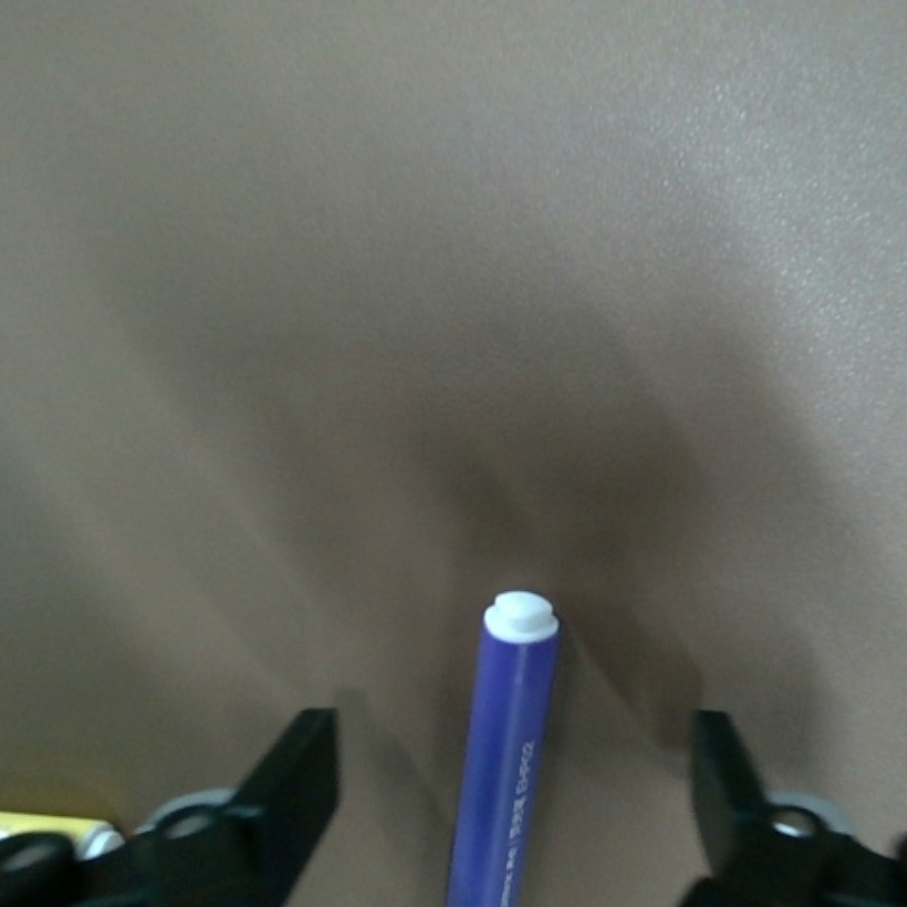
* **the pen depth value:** 15 cm
